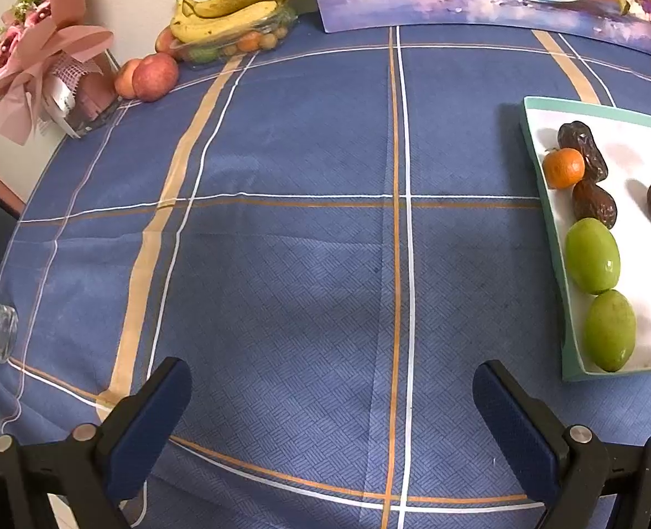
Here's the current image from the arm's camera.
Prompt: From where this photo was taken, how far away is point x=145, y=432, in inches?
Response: 2.8 inches

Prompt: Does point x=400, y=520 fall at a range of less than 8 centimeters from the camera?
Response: no

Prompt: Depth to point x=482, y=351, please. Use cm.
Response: 19.2 centimeters

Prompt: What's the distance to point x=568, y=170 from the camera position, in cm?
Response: 19.5 centimeters

